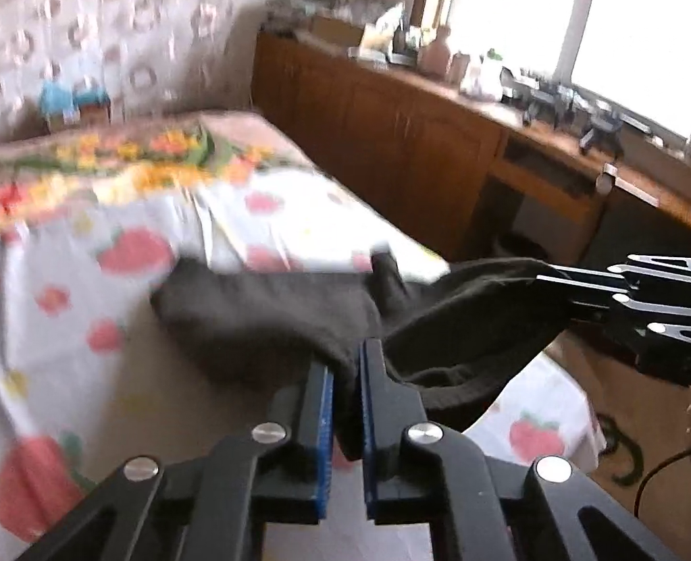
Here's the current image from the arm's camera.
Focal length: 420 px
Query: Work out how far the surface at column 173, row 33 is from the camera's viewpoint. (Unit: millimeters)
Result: Its depth is about 1613 mm.
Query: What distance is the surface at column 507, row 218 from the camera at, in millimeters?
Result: 1606 mm or so.
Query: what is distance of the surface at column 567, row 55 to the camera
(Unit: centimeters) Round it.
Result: Roughly 133 cm from the viewpoint.
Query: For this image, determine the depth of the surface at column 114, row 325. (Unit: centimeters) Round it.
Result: Its depth is about 30 cm.
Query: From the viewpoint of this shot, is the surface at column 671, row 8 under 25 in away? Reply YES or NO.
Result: NO.
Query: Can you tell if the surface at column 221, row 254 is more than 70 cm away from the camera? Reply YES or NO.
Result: NO.
